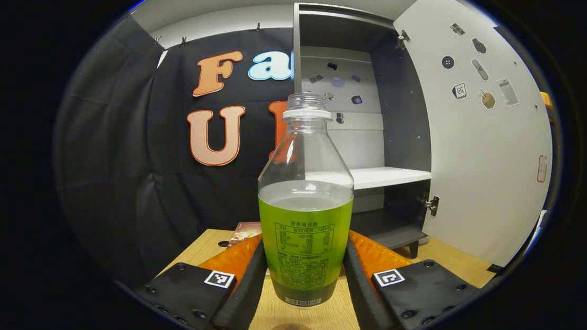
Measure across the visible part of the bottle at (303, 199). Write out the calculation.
Physical size ≈ 5.7 cm
Edge pixels: (258, 199), (352, 199)
Apparent size = 352 − 258 = 94 px
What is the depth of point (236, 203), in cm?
78.5
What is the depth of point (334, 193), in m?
0.091
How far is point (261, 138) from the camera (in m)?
0.766
